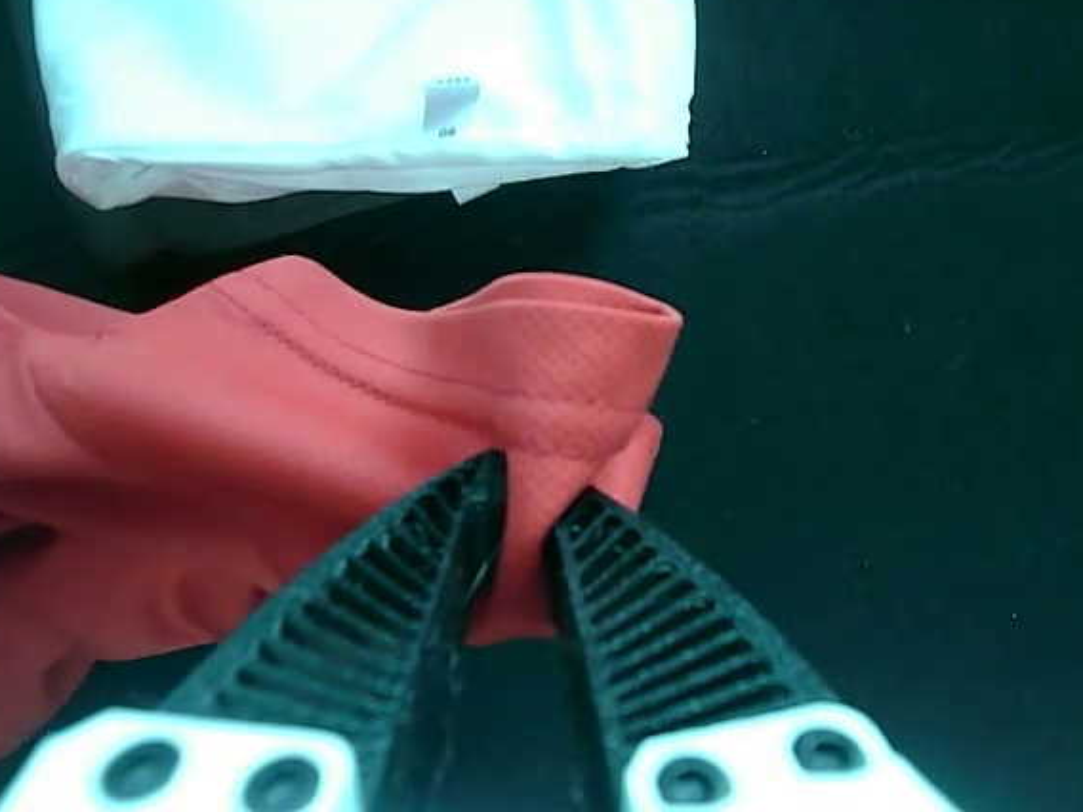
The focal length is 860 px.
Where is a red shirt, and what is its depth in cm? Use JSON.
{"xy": [227, 414], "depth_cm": 14.5}
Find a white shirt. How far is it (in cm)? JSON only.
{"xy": [363, 29], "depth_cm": 21.5}
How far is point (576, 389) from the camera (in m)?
0.13
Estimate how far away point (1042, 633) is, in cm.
30.5
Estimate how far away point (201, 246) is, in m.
0.22
